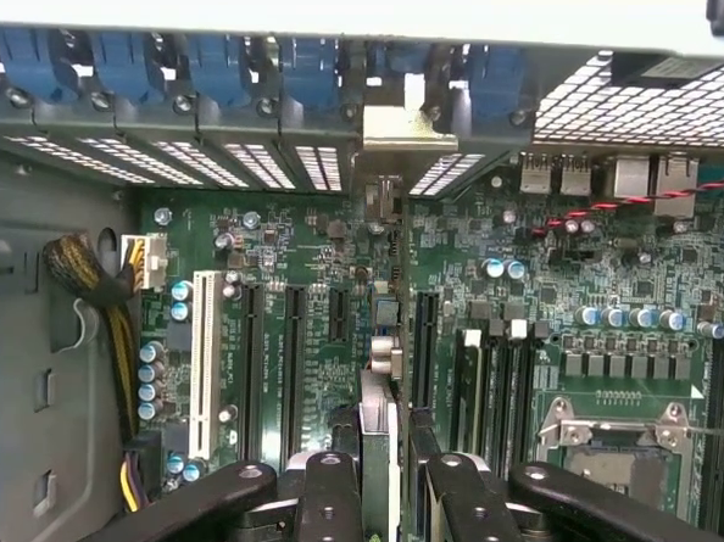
Query: What's the depth to pixel 578,506?
Result: 8.9 cm
Query: Camera-wise, pixel 533,442 or pixel 87,171, which is closer?
Result: pixel 87,171
Query: Work out how far pixel 647,202 is from the camera's viewpoint.
Result: 20.1 cm
Query: When you look at this picture and think about how far things are from the camera, which would you say is nearer, pixel 447,481 or pixel 703,406?
Result: pixel 447,481
Query: how far away is pixel 583,255 from the camera in this shot
Result: 21.6 cm
Query: How far is pixel 533,442 away from pixel 447,481?
Result: 15.3 cm
